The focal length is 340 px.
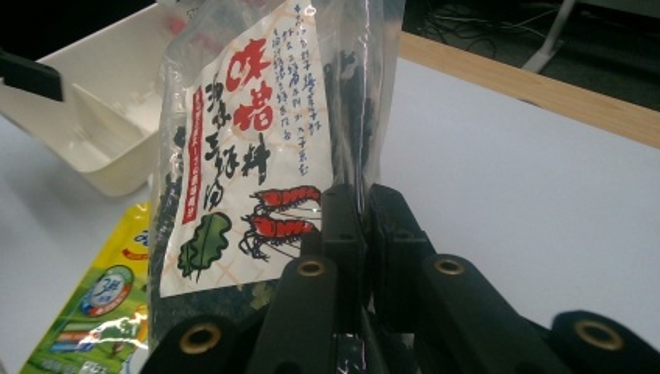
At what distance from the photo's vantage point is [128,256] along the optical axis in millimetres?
279

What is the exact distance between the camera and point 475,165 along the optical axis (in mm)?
337

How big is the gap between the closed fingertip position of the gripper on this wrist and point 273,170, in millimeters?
32

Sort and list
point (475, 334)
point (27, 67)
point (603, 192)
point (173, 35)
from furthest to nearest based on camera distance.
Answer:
1. point (173, 35)
2. point (603, 192)
3. point (27, 67)
4. point (475, 334)

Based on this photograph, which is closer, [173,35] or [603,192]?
[603,192]

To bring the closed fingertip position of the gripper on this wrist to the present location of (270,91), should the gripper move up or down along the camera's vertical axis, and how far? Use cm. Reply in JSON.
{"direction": "up", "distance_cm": 4.5}

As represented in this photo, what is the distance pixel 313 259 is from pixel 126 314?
0.782ft

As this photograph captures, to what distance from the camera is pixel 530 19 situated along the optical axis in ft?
5.630

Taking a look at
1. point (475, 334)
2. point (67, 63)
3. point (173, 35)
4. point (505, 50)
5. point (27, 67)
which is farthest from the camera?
point (505, 50)

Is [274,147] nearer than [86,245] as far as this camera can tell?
Yes

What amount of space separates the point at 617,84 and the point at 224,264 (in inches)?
73.28

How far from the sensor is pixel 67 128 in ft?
1.242

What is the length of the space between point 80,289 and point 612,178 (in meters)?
0.479

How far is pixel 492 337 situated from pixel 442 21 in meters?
2.055

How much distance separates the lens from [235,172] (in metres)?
0.129

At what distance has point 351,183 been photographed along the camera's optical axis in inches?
4.12

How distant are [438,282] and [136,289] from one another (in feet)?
0.862

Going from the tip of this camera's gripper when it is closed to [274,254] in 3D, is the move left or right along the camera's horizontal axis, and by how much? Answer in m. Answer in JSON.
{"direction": "left", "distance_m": 0.026}

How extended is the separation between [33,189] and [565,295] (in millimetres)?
509

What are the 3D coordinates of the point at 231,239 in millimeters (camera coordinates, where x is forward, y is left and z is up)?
(119, 34, -18)

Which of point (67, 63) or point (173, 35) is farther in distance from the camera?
point (173, 35)

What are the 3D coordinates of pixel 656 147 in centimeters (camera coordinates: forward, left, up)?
(35.6, -34.6, 4.2)

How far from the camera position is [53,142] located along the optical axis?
1.201 feet

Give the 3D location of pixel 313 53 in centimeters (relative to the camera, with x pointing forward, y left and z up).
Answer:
(13.4, 0.6, 5.3)

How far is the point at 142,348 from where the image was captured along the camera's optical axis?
9.10 inches

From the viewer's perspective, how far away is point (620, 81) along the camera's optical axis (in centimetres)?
143.0

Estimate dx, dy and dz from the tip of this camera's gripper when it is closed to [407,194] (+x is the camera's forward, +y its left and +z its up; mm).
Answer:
(209, -65, 0)
